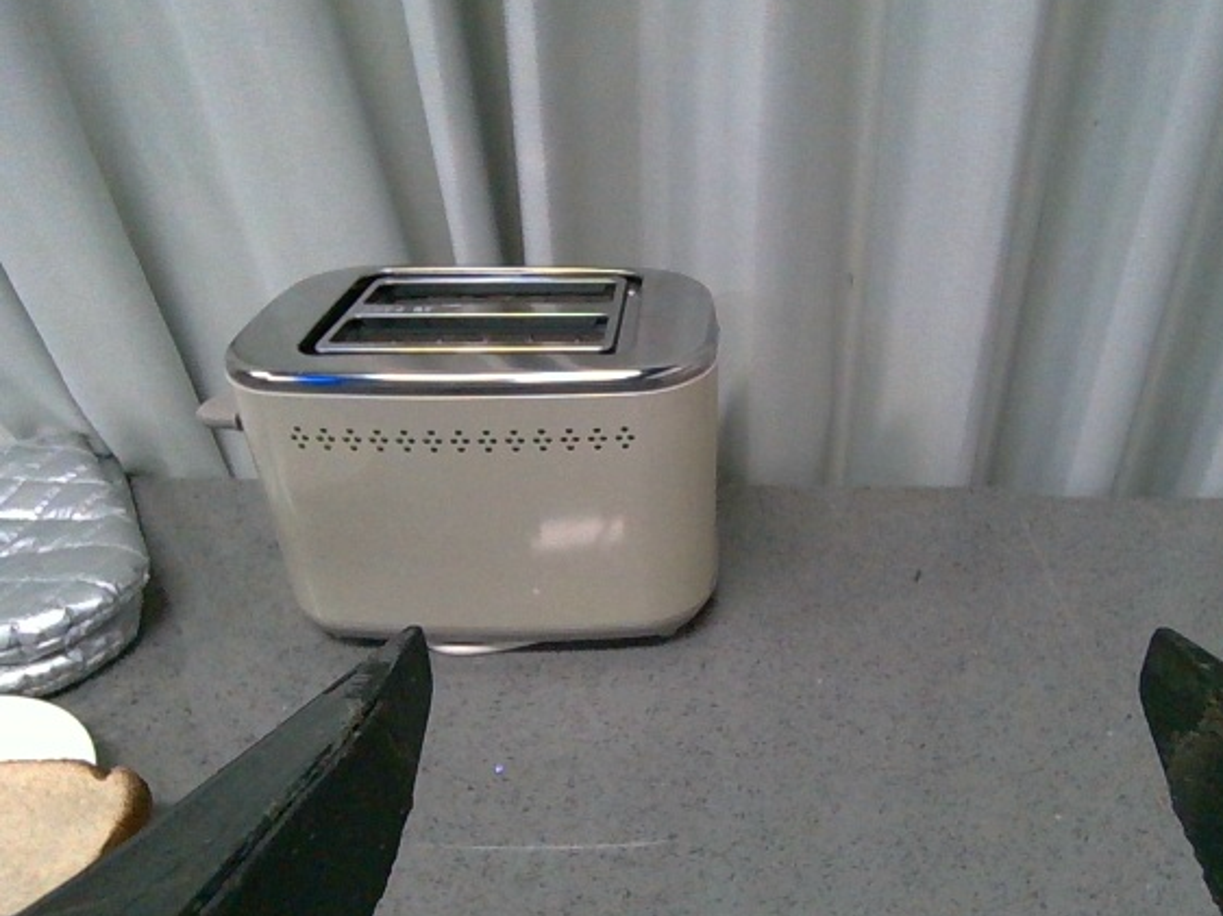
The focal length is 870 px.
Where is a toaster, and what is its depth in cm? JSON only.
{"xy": [482, 440], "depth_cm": 42.0}
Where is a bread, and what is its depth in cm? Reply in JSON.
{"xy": [66, 810], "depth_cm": 38.1}
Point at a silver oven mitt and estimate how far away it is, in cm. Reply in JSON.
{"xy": [75, 564], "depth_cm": 50.4}
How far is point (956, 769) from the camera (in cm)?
43.0
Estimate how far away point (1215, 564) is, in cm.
57.4
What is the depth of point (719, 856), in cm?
38.8
